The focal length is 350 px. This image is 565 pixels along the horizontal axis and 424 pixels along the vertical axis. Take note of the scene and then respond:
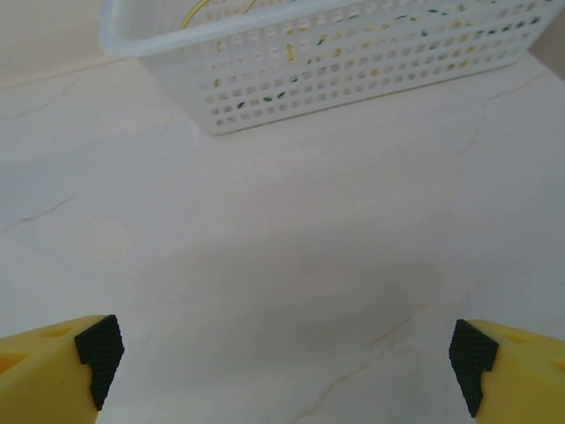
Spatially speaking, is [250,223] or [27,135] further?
[27,135]

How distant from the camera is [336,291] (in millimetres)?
200

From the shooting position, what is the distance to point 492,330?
0.083 metres

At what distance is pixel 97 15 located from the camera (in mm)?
405

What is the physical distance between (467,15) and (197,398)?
284 millimetres

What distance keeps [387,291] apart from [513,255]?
0.244 feet

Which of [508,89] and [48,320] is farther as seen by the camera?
[508,89]

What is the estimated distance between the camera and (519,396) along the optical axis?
0.070 m

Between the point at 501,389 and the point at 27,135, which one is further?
the point at 27,135

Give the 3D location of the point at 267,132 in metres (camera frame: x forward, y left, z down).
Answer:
(0.292, 0.012, -0.067)

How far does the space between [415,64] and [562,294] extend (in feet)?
0.598

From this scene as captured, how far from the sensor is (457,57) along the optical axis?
0.263 meters

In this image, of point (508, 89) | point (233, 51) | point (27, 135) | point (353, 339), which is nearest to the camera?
point (353, 339)

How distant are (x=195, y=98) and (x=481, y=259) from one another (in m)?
0.213

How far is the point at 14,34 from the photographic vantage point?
40.6 centimetres

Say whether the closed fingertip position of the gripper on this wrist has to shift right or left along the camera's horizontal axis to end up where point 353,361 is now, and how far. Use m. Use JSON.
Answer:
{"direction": "right", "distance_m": 0.036}

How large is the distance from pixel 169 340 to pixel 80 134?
24.3 cm

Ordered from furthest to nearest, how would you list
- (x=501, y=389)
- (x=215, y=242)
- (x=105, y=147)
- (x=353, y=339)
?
(x=105, y=147), (x=215, y=242), (x=353, y=339), (x=501, y=389)

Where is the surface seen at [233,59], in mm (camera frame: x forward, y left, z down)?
(217, 30, -96)

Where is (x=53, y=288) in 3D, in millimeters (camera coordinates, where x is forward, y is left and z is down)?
(233, 155, 52)

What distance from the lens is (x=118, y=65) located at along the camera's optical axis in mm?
409

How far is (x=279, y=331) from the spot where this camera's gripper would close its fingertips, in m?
0.103

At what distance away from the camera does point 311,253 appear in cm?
21.8

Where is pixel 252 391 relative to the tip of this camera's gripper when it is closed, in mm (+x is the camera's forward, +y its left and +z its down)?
(82, 16, 58)

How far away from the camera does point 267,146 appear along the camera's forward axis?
282 mm

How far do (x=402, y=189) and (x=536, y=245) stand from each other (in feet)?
0.270

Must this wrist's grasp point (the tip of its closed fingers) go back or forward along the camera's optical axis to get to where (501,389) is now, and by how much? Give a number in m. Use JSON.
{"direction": "back", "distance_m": 0.019}
